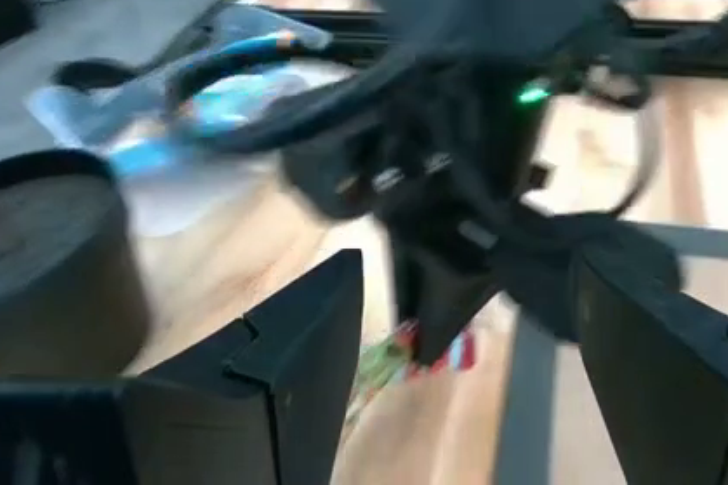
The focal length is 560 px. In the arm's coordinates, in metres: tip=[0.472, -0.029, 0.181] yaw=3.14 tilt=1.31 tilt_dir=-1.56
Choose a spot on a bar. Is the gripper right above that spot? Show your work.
Bar: at (379, 365)
Spot straight below the gripper: below the picture
Gap right in the picture: about -0.036 m
Gap up in the picture: about 0.087 m
Picture right, in the arm's axes = (cos(yaw), sin(yaw)) = (cos(3.14), sin(3.14)) = (-1.000, 0.002)
Picture up, in the arm's axes = (-sin(yaw), cos(yaw)) = (-0.002, -1.000)
Move = gap right * picture right + gap up * picture up = -0.036 * (-1.000, 0.002) + 0.087 * (-0.002, -1.000) = (0.036, -0.087) m
Goal = tip + move = (0.472, -0.029) + (0.036, -0.087) = (0.508, -0.116) m
Length of the move = sqrt(0.036^2 + (-0.087)^2) = 0.094 m
Lined up (within 0.02 m)? 0.094 >= 0.02, so no
